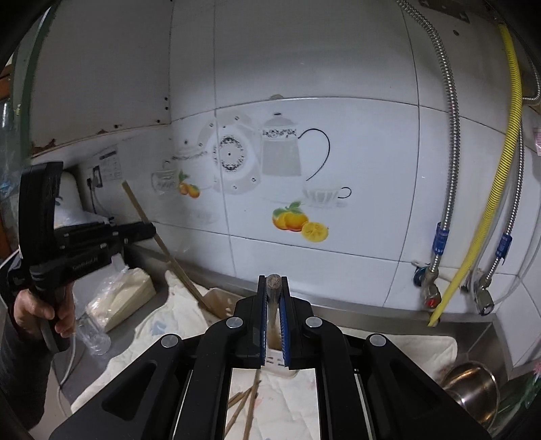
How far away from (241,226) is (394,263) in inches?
11.47

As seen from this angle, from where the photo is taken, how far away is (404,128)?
0.220 metres

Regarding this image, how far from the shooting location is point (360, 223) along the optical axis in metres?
0.307

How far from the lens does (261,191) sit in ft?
1.161

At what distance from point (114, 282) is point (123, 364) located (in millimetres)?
248

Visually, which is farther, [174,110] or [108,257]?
[174,110]

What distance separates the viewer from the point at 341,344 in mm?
64

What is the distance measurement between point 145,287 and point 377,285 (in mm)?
614

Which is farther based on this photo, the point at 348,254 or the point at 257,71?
the point at 348,254

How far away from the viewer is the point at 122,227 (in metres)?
0.179

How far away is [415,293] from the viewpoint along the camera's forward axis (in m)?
0.310

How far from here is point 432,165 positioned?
22.1 cm

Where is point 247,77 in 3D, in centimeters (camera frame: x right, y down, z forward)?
(-3.7, -25.0, 27.3)

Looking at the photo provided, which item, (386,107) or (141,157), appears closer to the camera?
(386,107)

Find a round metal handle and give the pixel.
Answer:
(273, 281)

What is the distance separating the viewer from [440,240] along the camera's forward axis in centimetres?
22.7

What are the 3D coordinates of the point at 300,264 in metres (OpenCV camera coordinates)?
(0.058, 0.065, 0.386)

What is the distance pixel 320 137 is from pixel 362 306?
0.314 meters
